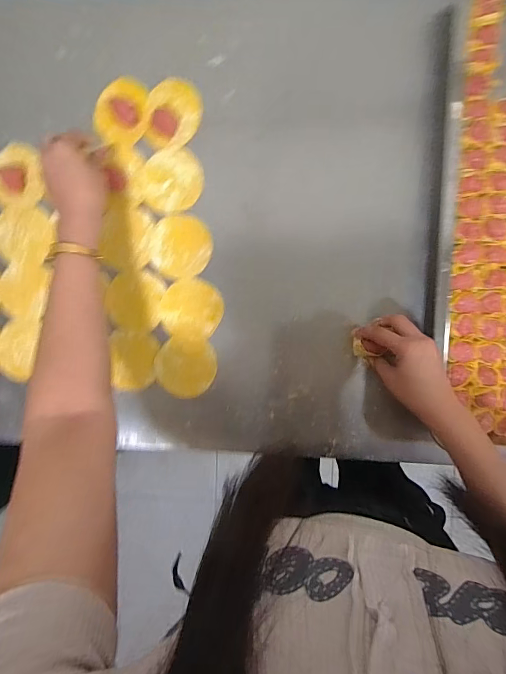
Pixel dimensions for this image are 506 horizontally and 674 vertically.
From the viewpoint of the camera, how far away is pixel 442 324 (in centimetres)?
46.6

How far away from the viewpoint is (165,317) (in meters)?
0.536

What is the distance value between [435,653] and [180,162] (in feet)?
1.788

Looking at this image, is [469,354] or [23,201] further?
[23,201]

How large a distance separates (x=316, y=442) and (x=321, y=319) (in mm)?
166

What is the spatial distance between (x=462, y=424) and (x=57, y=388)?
39.3 centimetres

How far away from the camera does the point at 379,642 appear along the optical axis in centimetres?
19.7

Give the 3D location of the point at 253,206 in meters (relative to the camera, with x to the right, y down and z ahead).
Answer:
(0.000, -0.169, 0.506)

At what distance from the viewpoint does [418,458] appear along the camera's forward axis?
0.515 meters

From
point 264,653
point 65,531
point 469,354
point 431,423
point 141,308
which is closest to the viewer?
point 264,653

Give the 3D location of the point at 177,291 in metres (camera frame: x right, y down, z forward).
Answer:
(-0.103, -0.061, 0.534)

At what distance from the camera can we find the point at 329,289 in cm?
51.2

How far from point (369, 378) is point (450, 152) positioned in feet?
0.944

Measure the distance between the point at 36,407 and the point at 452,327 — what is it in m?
0.455

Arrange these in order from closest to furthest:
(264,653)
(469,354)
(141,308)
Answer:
(264,653), (469,354), (141,308)

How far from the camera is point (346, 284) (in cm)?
51.1

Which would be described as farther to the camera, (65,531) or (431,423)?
(431,423)

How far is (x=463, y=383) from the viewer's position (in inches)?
18.91

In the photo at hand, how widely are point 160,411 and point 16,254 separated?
0.981 feet

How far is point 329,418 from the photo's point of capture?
52.6cm

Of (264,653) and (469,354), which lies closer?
(264,653)

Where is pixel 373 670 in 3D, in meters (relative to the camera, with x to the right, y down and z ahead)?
(0.057, 0.158, 0.187)

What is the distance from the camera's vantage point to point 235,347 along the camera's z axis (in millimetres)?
534
